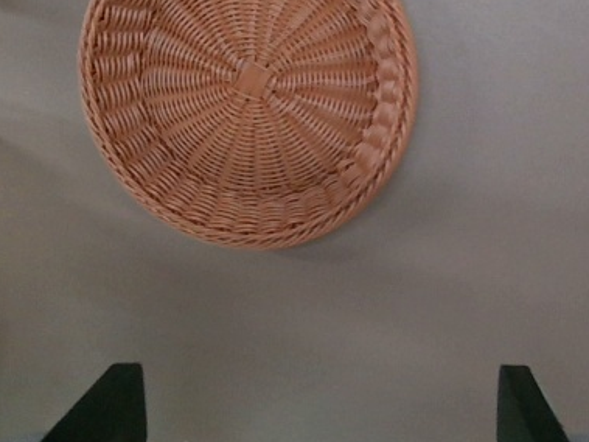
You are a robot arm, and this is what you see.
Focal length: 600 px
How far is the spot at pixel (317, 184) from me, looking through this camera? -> Around 56 centimetres.
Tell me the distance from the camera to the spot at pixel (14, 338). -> Around 69 centimetres.
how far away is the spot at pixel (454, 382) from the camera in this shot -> Around 61 centimetres.
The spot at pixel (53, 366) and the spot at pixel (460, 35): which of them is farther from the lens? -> The spot at pixel (53, 366).
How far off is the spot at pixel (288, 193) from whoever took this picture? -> Around 57 centimetres.
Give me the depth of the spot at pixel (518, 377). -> Around 13 centimetres.
